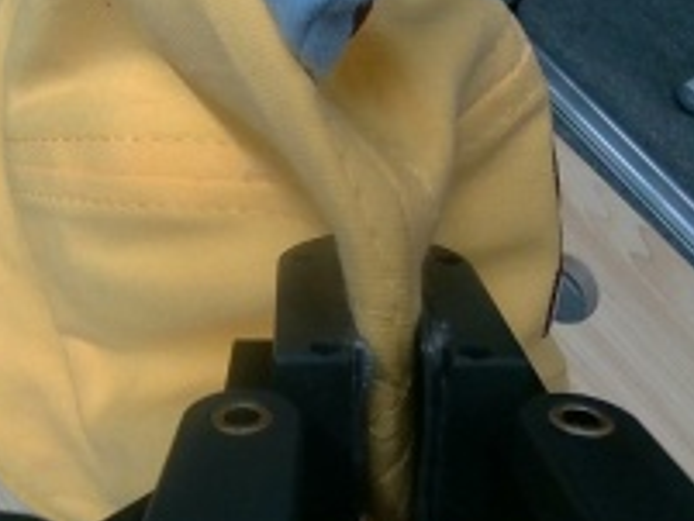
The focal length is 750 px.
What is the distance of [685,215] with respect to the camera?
129.1cm

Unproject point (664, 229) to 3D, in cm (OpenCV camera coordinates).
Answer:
(51.7, -5.1, 126.9)

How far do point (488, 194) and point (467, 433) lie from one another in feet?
0.25

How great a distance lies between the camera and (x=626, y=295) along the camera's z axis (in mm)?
472

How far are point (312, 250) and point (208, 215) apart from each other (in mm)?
20

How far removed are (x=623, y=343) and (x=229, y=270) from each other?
383 millimetres

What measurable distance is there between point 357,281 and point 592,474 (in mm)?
35

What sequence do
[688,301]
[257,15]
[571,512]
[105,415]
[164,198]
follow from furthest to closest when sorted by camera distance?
1. [688,301]
2. [105,415]
3. [164,198]
4. [257,15]
5. [571,512]

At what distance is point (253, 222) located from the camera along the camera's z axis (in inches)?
4.66

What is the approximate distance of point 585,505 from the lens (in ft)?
0.20

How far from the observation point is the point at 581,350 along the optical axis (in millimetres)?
448

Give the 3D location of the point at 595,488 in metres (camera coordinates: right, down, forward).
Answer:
(0.021, 0.019, 0.064)

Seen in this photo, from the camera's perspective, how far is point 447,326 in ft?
0.28

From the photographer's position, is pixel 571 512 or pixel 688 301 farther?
pixel 688 301

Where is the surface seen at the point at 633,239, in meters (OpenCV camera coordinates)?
(0.182, -0.013, 0.493)

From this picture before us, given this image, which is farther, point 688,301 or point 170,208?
point 688,301

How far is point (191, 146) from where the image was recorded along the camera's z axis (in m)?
0.12

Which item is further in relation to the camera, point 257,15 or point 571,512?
point 257,15

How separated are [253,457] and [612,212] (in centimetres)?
47.3

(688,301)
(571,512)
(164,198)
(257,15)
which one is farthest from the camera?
(688,301)

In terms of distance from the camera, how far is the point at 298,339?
81mm

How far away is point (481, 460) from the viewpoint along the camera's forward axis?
81 millimetres

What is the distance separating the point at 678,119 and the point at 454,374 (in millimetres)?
1462
